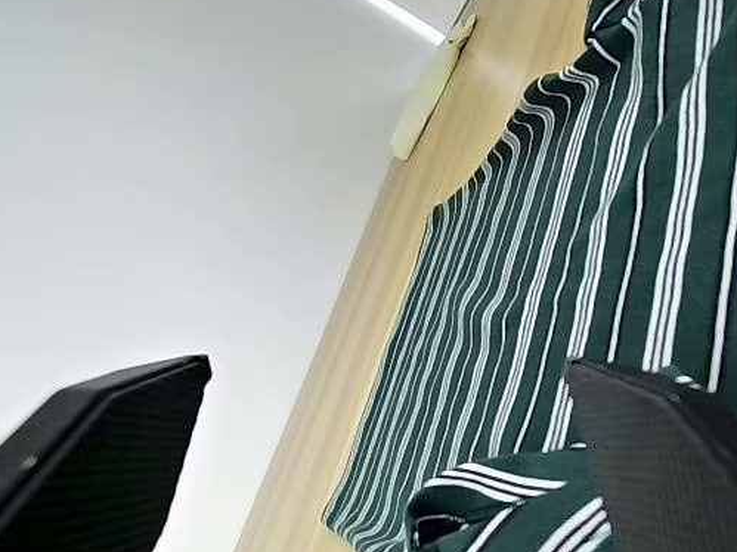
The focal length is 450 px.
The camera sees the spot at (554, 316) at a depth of 203 mm.
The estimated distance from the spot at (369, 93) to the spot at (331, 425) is 635 mm.
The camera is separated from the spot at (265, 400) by 672 mm.
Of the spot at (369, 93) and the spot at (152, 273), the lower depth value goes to the spot at (152, 273).
